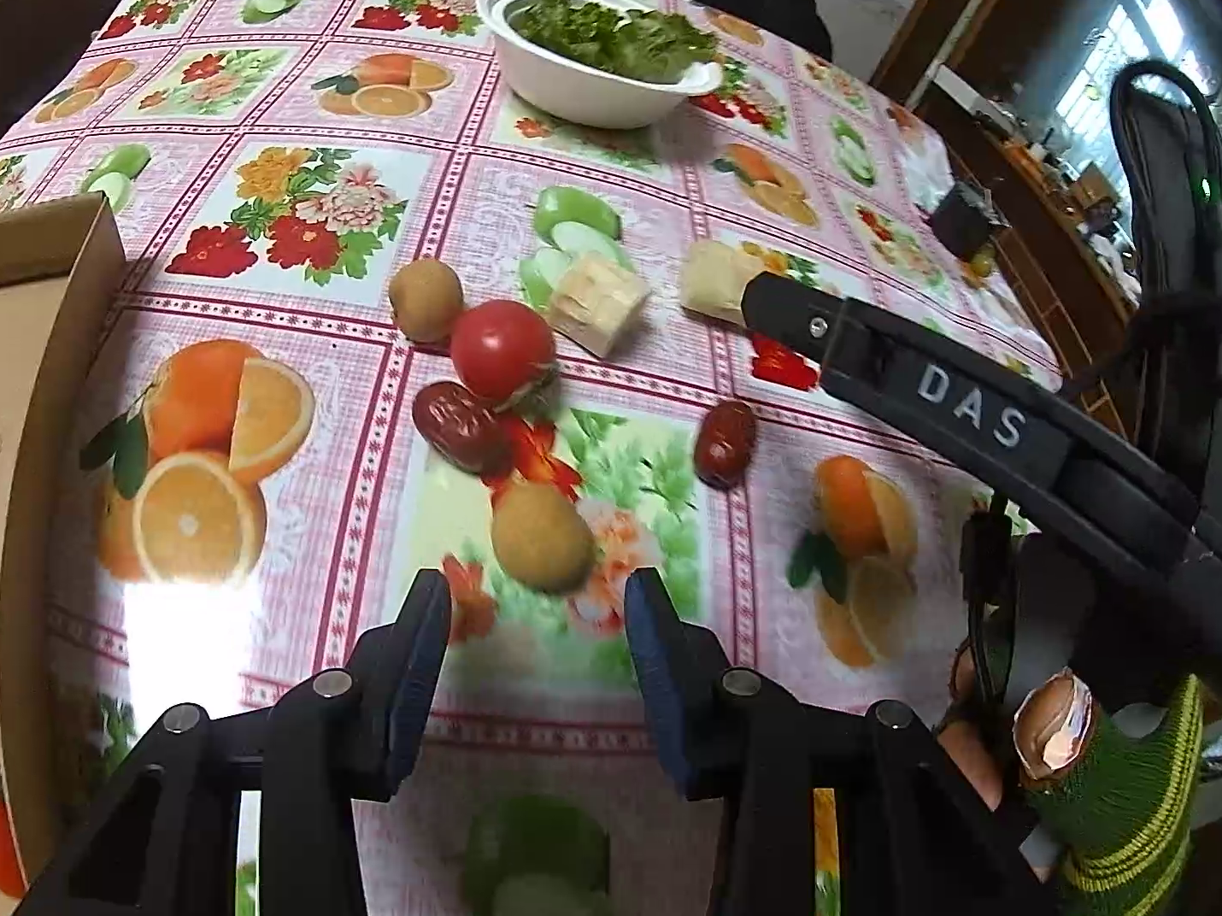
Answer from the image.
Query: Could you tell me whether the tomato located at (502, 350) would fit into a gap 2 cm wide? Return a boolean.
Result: False
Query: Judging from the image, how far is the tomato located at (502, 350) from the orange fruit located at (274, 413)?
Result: I get 7.5 cm.
